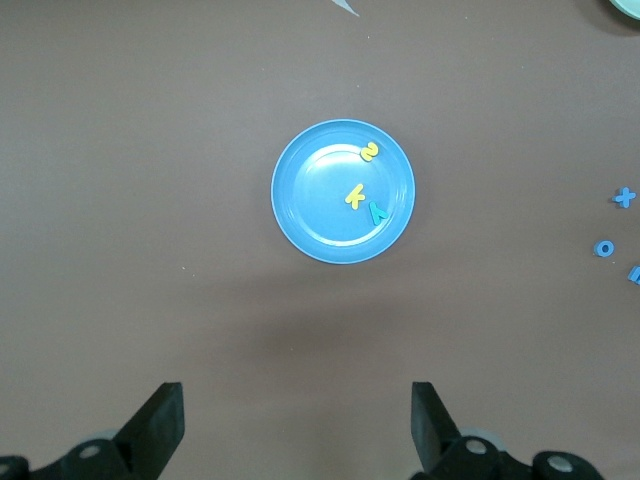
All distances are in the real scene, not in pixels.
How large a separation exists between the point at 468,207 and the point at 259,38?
37.4 centimetres

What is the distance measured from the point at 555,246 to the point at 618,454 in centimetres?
36.9

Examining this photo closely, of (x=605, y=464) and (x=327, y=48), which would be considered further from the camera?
(x=605, y=464)

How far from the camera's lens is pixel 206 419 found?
604mm

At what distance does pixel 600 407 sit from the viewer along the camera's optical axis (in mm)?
615

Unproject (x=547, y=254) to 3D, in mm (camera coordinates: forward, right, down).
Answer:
(575, 335, 15)

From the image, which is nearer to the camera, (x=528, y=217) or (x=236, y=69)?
(x=236, y=69)

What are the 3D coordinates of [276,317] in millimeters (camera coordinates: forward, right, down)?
(580, -70, 109)

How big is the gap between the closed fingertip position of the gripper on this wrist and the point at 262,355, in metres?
0.445

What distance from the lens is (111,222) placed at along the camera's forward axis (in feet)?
1.814

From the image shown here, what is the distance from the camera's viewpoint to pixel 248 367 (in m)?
0.592

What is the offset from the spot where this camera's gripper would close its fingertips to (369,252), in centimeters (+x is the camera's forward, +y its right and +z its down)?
(38.3, 7.6, -5.1)

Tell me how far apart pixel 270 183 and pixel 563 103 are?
1.406 ft

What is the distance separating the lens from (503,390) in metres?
0.607

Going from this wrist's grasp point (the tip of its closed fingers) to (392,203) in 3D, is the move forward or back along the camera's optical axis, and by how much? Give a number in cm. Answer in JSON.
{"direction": "forward", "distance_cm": 38.5}

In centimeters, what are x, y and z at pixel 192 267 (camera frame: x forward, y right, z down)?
(56.6, -19.1, 3.4)

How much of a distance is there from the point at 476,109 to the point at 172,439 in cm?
54.8

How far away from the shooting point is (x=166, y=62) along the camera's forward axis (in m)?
0.521

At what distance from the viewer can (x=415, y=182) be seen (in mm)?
554

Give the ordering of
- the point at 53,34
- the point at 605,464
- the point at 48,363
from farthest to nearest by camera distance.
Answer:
the point at 605,464, the point at 48,363, the point at 53,34

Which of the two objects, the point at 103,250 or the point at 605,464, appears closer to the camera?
the point at 103,250

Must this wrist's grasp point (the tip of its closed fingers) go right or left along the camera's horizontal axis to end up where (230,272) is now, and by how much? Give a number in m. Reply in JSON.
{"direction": "left", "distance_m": 0.125}

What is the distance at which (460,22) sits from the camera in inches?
20.53

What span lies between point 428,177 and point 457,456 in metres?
0.491

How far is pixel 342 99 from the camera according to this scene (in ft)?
1.753

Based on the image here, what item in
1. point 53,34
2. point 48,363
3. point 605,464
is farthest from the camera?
point 605,464

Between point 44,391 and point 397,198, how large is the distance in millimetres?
608
